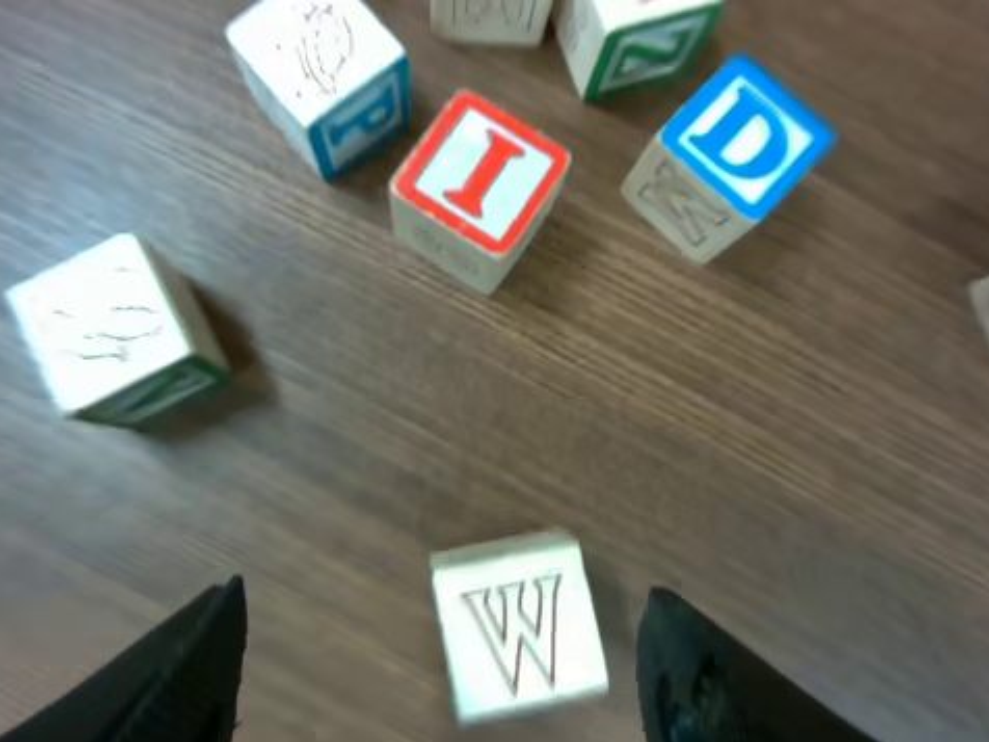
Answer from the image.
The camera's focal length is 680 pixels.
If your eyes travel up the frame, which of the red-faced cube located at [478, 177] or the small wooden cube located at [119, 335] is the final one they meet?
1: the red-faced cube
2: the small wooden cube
1
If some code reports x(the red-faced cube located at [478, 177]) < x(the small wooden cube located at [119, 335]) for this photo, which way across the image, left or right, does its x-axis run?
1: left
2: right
1
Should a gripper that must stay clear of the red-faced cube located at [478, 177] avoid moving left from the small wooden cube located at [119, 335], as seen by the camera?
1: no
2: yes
1
